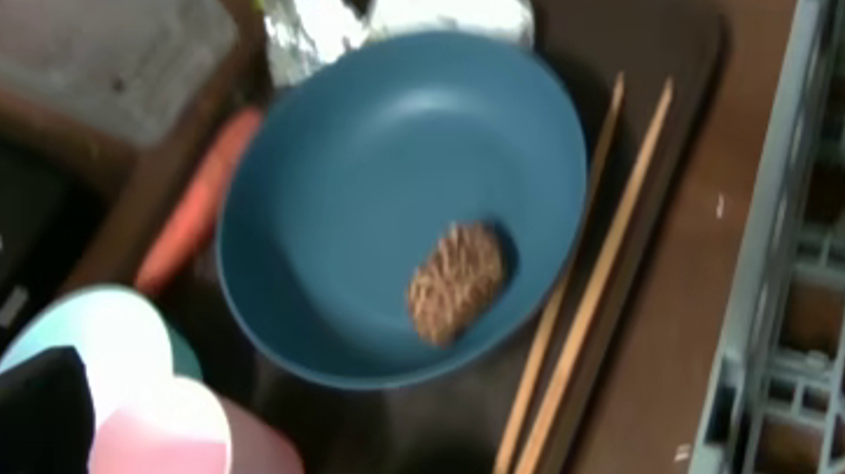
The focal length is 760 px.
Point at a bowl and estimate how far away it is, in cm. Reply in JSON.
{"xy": [423, 138], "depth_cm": 45.5}
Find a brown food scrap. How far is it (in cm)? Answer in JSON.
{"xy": [458, 276], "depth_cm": 38.0}
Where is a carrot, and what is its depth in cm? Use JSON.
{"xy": [194, 218], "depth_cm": 45.7}
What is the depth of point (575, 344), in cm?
36.9
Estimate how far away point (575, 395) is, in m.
0.351
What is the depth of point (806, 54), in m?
0.309
